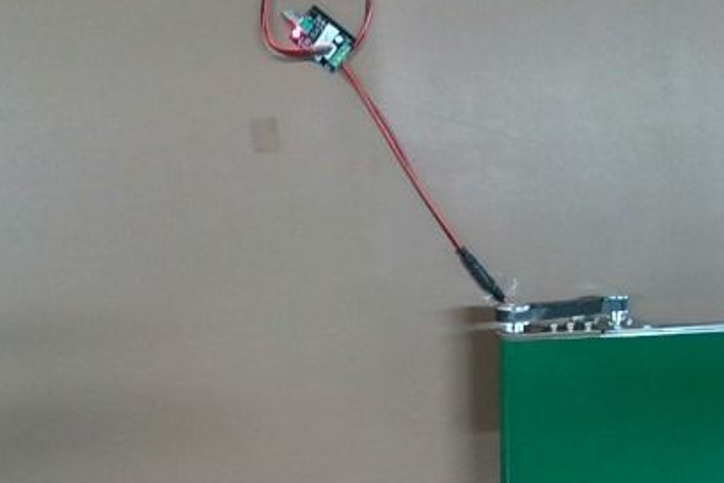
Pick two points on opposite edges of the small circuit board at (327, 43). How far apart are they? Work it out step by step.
True size ≈ 5.6 cm
Edge pixels: (297, 14), (345, 59)
Apparent size = √((345 − 297)² + (59 − 14)²) = 66 px
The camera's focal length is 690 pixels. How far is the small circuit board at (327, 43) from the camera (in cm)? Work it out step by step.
Depth = focal length × true size / apparent size = 690 × 5.6 / 66 = 58.5 cm
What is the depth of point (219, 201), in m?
0.606
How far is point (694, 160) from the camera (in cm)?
61.3
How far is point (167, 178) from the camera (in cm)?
60.3
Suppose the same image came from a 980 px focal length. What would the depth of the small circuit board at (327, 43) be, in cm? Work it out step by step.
Depth = focal length × true size / apparent size = 980 × 5.6 / 66 = 83.2 cm
